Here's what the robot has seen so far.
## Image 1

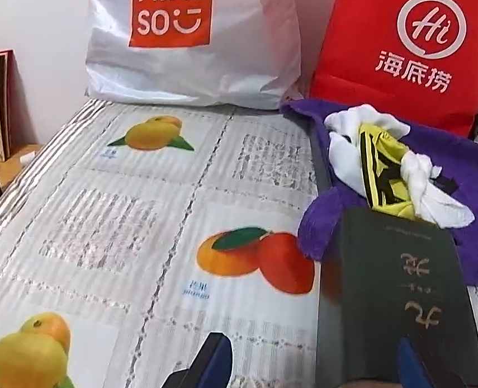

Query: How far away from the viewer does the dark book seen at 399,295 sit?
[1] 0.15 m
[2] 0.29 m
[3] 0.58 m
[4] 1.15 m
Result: [1]
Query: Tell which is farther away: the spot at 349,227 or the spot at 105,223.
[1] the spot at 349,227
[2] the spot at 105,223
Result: [2]
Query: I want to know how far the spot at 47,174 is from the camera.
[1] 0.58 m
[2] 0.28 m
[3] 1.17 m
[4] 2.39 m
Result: [2]
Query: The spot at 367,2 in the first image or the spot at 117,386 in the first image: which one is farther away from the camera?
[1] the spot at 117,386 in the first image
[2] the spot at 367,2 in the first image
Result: [2]
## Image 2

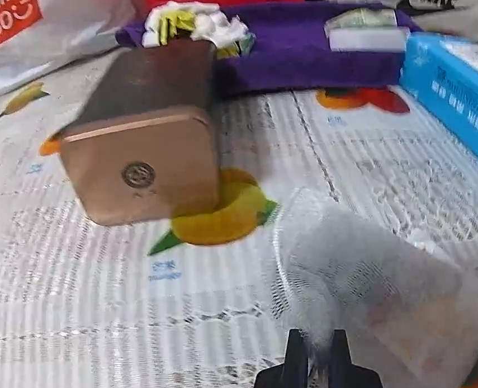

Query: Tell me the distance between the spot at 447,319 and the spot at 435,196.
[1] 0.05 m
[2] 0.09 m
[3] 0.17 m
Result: [2]
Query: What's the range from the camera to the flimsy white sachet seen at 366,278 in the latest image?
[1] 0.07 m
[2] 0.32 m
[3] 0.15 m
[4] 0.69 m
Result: [3]
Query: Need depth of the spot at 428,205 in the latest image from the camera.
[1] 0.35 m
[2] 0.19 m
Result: [2]
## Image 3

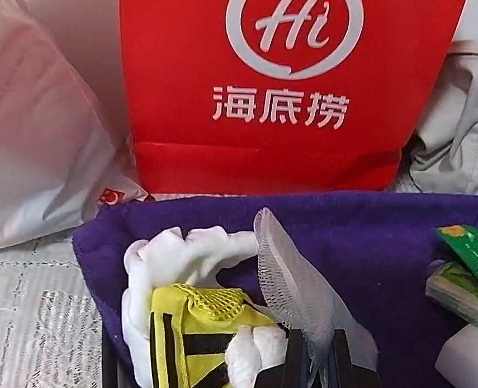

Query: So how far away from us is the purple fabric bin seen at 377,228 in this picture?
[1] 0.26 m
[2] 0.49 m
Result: [1]
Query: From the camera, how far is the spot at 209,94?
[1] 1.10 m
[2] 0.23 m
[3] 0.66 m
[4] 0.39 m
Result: [2]
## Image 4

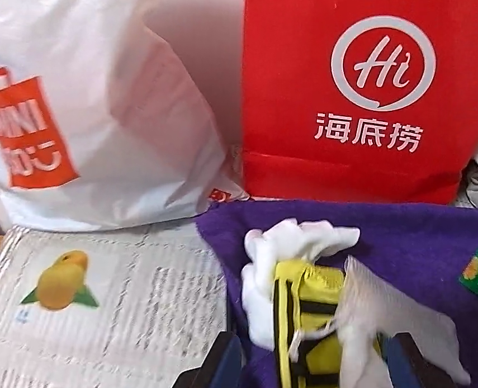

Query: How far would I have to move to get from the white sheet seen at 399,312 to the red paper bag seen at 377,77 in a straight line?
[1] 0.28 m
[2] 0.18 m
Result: [2]
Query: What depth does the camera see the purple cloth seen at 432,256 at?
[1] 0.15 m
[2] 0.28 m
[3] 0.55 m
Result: [2]
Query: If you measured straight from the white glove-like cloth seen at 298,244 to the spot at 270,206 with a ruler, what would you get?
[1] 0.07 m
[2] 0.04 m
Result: [1]
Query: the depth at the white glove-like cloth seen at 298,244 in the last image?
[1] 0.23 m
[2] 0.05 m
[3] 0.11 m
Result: [1]
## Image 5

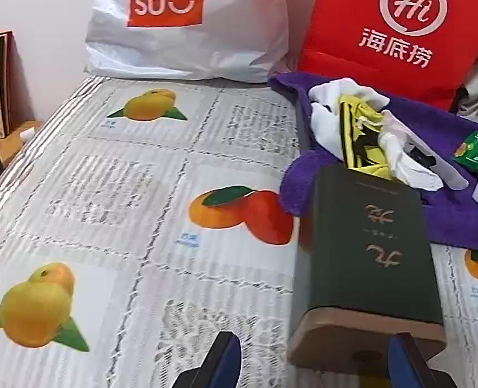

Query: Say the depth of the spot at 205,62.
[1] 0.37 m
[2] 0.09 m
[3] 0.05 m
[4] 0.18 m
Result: [1]
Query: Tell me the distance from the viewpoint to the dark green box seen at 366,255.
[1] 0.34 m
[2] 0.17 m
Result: [2]
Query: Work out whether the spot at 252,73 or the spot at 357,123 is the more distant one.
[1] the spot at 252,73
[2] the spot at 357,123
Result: [1]
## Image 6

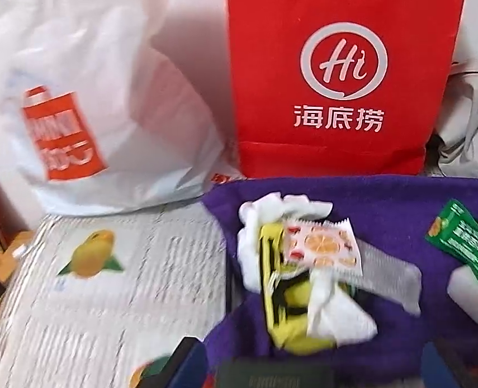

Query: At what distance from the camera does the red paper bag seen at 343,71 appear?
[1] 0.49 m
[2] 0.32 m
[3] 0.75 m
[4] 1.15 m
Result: [2]
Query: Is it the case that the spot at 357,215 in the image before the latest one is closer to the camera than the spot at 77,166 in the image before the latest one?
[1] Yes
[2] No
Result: [1]
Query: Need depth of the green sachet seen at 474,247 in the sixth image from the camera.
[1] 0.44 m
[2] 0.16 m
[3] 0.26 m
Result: [3]
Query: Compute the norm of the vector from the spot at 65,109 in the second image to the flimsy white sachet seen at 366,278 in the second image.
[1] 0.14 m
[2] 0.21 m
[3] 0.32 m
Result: [3]
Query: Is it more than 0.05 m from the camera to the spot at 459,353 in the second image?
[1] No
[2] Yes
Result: [2]
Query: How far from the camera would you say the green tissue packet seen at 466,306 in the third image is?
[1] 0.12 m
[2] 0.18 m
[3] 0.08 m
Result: [2]
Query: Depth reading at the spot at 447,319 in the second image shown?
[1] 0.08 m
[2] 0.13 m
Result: [2]
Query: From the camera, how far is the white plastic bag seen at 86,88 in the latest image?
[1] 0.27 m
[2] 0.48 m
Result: [1]
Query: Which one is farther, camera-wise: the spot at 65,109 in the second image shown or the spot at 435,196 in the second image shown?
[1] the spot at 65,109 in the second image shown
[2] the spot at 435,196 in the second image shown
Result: [1]
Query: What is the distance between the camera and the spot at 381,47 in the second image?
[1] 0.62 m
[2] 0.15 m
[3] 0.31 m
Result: [3]
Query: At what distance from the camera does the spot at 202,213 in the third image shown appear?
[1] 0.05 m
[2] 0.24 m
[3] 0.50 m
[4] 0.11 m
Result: [2]
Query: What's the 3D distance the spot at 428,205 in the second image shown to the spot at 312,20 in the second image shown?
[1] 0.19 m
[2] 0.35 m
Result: [2]
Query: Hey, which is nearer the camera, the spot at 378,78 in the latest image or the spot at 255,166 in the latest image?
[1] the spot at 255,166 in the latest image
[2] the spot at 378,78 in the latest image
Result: [2]
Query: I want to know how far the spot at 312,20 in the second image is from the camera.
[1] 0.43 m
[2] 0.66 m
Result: [1]
